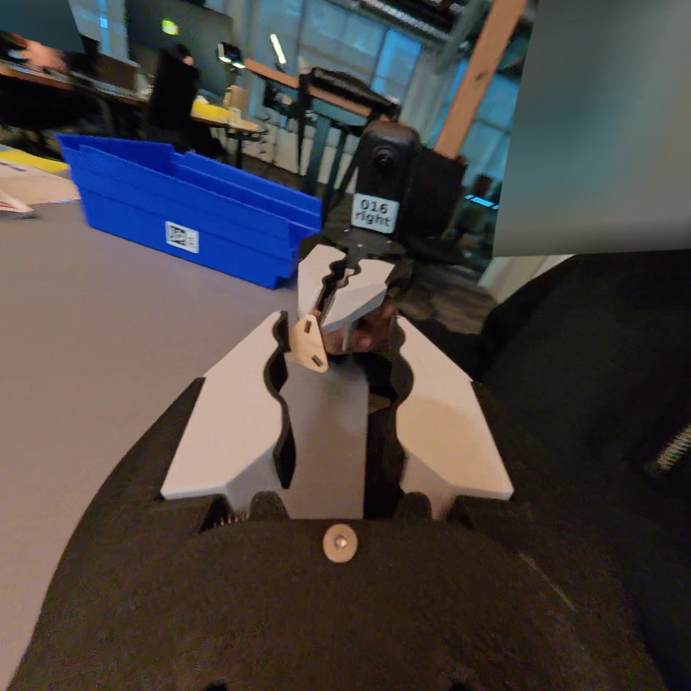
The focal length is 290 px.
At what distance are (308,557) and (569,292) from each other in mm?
296

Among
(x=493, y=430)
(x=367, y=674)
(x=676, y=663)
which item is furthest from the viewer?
(x=676, y=663)

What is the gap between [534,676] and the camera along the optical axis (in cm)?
3.8

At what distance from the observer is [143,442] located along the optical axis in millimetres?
72

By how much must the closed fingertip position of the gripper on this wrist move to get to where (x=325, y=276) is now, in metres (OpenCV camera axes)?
(-0.012, -0.028, 0.025)

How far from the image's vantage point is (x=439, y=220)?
2259 mm

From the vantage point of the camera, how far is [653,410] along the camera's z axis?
16.7 centimetres

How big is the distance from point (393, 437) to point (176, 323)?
0.28 meters

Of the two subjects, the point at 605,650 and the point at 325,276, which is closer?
the point at 605,650

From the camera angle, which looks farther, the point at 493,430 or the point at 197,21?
the point at 197,21

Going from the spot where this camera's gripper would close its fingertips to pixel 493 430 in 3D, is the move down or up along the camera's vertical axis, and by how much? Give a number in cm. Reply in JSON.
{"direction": "down", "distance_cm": 3.7}

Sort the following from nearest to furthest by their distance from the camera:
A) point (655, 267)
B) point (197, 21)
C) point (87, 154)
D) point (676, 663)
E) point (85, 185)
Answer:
point (676, 663) → point (655, 267) → point (87, 154) → point (85, 185) → point (197, 21)

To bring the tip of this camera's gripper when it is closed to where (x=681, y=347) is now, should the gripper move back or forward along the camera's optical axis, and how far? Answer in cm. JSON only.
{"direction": "forward", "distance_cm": 1.9}

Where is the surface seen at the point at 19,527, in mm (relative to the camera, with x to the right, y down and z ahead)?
(-157, 88, 140)

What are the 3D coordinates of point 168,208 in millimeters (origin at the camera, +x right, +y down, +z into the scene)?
(-220, -170, 361)

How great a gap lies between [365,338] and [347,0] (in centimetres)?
672.3

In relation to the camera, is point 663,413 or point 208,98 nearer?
point 663,413

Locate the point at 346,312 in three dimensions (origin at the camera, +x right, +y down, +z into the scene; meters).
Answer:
(0.001, -0.019, 0.162)

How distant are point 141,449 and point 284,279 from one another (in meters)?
0.41

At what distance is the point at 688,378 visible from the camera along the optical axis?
0.16 metres

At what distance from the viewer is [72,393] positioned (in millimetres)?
201

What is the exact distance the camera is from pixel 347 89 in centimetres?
124.2

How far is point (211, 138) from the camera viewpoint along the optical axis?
11.312 feet

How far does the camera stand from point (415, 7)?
4.17 m

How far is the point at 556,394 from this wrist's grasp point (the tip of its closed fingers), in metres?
0.17

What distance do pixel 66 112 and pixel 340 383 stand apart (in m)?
2.79

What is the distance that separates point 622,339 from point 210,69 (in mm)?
6654
